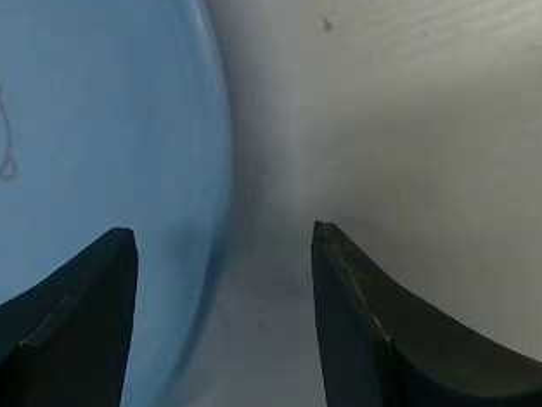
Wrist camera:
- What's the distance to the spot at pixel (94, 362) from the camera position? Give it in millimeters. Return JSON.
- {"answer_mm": 110}
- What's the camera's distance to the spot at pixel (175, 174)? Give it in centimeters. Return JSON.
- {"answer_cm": 17.7}
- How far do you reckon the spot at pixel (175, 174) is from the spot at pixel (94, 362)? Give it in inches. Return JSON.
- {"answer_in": 2.9}
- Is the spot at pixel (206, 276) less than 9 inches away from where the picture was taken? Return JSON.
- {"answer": true}
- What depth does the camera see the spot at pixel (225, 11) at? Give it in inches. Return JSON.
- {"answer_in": 6.4}
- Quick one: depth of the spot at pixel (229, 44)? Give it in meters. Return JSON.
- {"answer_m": 0.165}
